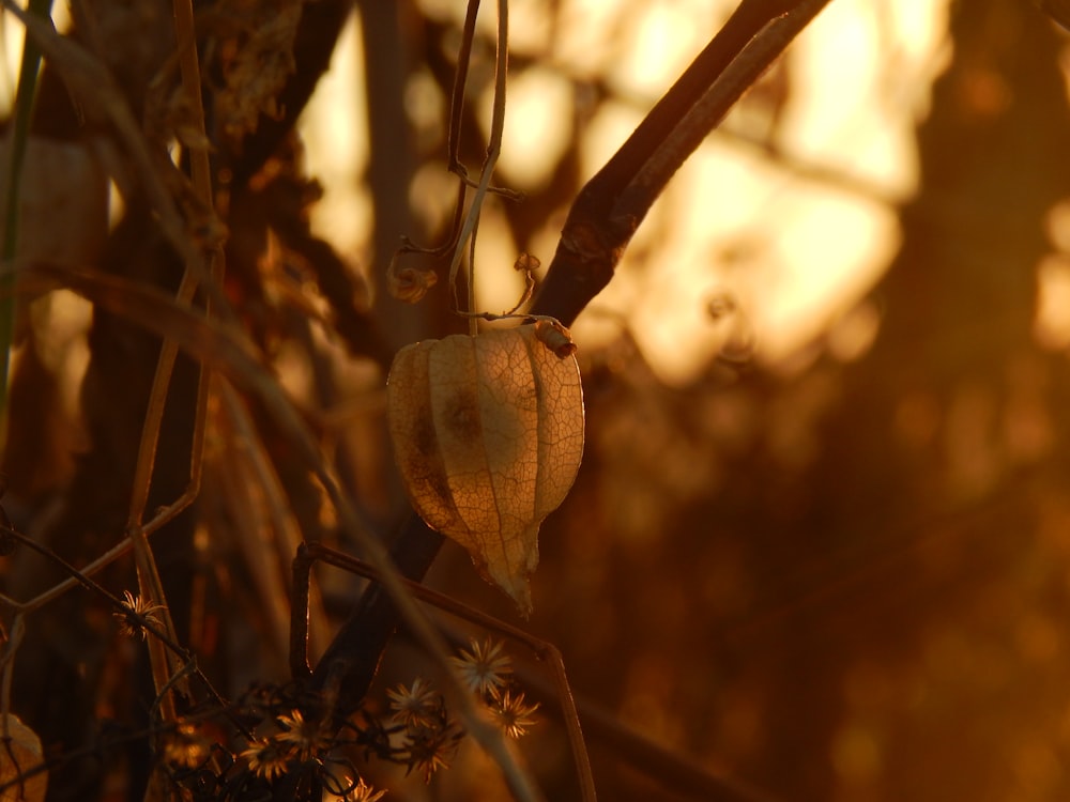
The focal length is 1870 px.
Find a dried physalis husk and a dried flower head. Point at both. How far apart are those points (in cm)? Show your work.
Dried physalis husk: pixel (487, 443), depth ~ 25.5 cm
Dried flower head: pixel (483, 666), depth ~ 25.2 cm
Gap across the image ~ 3.0 cm
Depth gap = 25.5 - 25.2 = 0.3 cm
Straight-line distance = sqrt(gap across the image**2 + depth gap**2) = sqrt(3.0**2 + 0.3**2) = 3.0 cm
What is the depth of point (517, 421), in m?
0.257
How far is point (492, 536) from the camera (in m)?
0.258
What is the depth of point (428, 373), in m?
0.255
